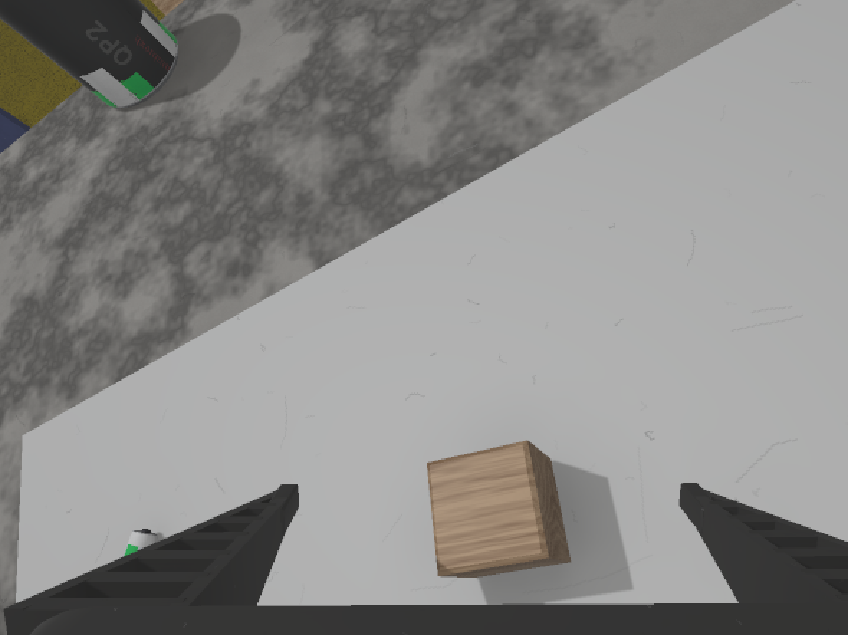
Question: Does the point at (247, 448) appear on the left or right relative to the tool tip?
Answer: Left

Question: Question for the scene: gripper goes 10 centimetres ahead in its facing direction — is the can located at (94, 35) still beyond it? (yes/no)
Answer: Yes

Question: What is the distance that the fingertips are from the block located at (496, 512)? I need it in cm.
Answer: Approximately 1.1 centimetres

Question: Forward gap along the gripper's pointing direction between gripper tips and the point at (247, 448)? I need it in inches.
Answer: Approximately 3.5 inches

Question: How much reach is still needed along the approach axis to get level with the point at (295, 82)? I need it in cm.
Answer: Approximately 21.4 centimetres

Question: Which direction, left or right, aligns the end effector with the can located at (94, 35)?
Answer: Left

